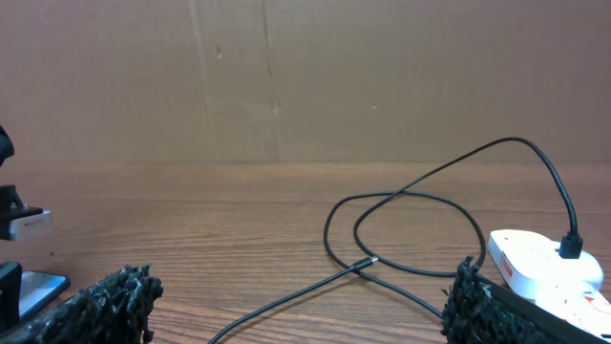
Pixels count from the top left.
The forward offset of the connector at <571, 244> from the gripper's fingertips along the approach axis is 0.143 metres.
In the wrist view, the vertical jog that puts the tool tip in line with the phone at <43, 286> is 0.201 metres down.
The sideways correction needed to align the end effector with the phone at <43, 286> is 0.305 metres left.
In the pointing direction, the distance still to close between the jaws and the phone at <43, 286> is 0.197 metres.
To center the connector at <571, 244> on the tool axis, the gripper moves 0.229 metres right and 0.095 metres down.
